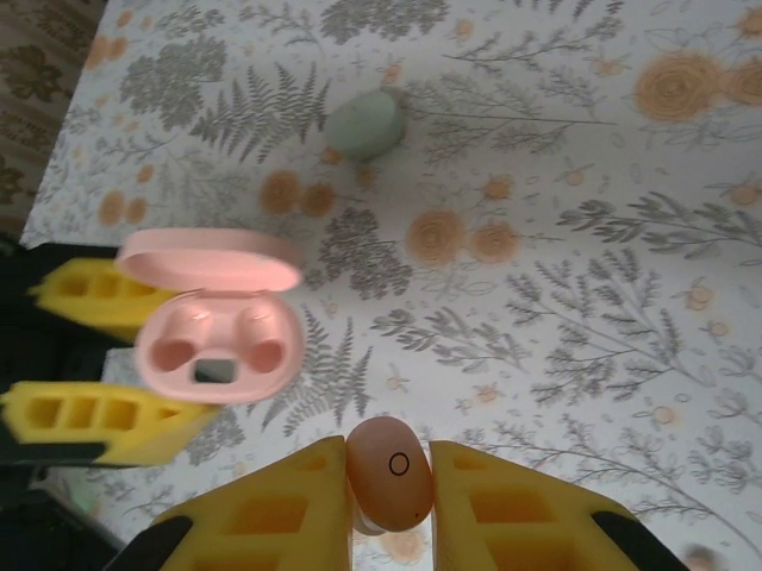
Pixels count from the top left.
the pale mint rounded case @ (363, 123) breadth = 6 cm.
